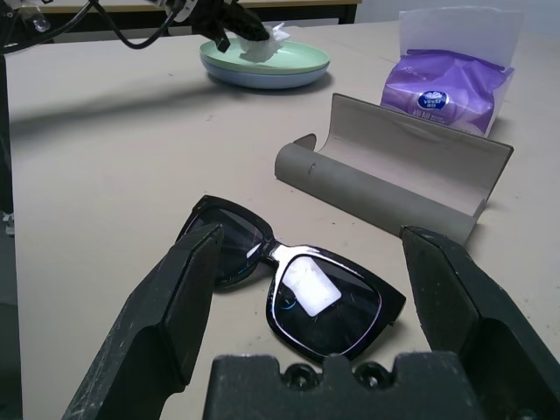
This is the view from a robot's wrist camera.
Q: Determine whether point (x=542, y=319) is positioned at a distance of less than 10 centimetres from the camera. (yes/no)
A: no
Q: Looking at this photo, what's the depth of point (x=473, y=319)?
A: Approximately 7.7 centimetres.
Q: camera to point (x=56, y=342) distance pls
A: It's roughly 15.7 centimetres from the lens.
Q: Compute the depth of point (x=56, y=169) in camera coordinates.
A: About 27.2 centimetres.
